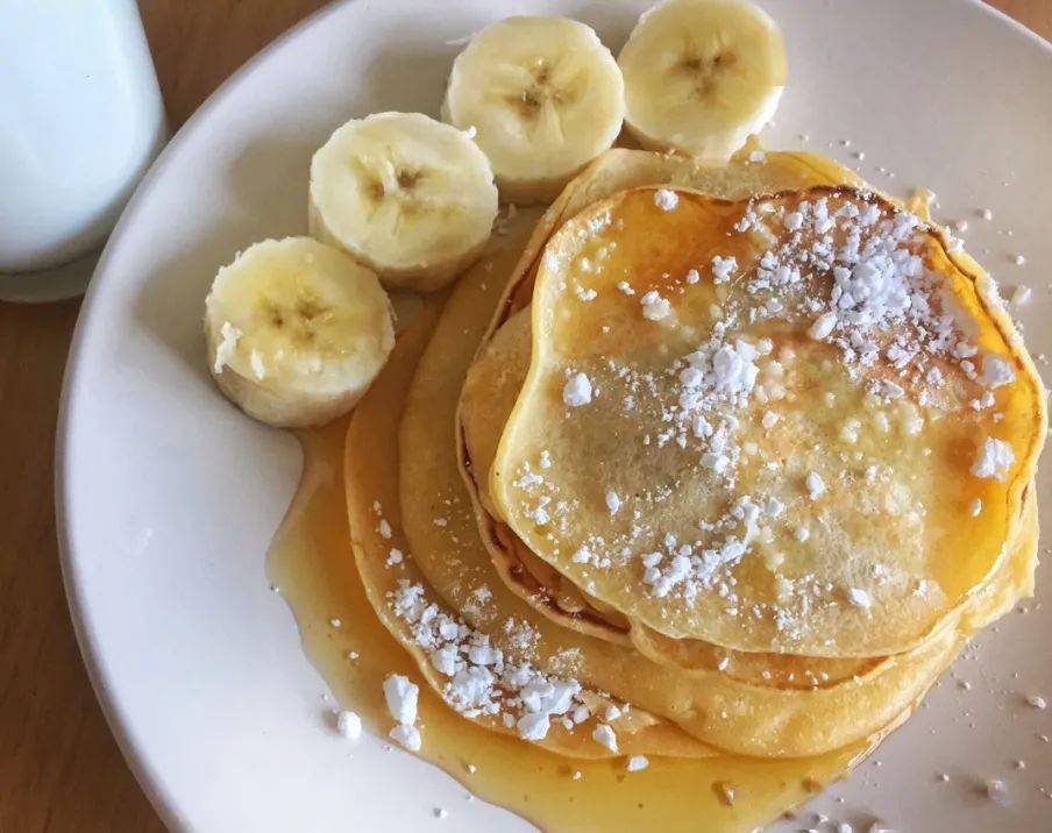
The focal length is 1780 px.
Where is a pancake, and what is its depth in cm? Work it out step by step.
Location: (567, 647)
Edges: (357, 419), (841, 745)
Apparent size = √((841 - 357)² + (745 - 419)²) = 584 px
Actual size ≈ 10.1 cm
Distance from the camera = focal length × actual size / apparent size = 1780 × 10.1 / 584 = 30.8 cm
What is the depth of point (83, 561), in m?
0.29
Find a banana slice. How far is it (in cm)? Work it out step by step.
Location: (403, 197)
Edges: (314, 155), (487, 239)
Apparent size = √((487 - 314)² + (239 - 155)²) = 192 px
Actual size ≈ 3.3 cm
Distance from the camera = focal length × actual size / apparent size = 1780 × 3.3 / 192 = 30.6 cm
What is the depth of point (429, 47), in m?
0.33
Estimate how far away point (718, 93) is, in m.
0.32
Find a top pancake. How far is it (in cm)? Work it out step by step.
Location: (768, 421)
Edges: (531, 370), (1029, 477)
Apparent size = √((1029 - 531)² + (477 - 370)²) = 509 px
Actual size ≈ 8.5 cm
Distance from the camera = focal length × actual size / apparent size = 1780 × 8.5 / 509 = 29.7 cm
